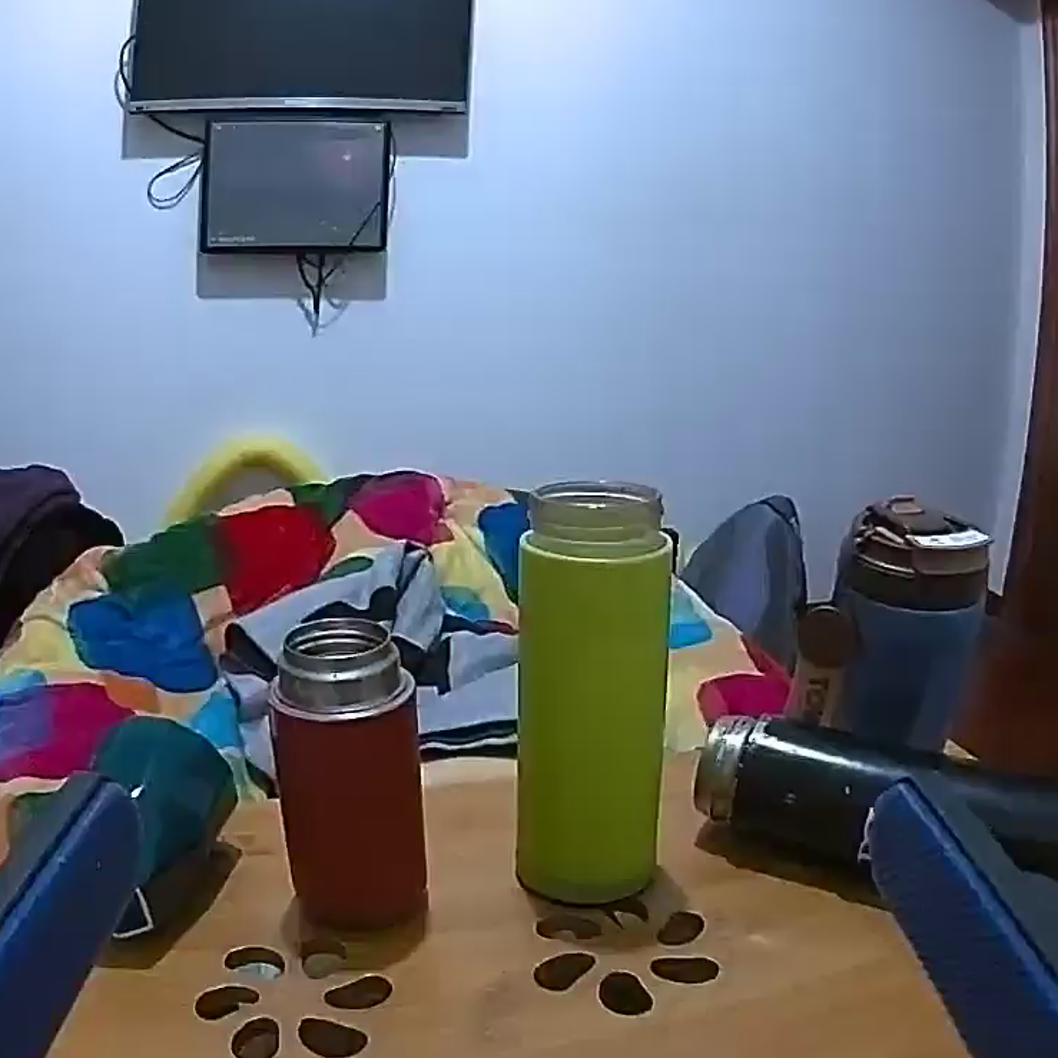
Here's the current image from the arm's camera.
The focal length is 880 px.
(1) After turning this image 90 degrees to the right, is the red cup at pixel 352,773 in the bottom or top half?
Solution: top
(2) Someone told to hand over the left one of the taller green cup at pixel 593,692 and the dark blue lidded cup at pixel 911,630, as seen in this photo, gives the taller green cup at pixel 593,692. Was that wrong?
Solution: no
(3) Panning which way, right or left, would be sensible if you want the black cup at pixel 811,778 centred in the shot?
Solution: right
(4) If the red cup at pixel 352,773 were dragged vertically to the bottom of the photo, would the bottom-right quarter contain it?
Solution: no
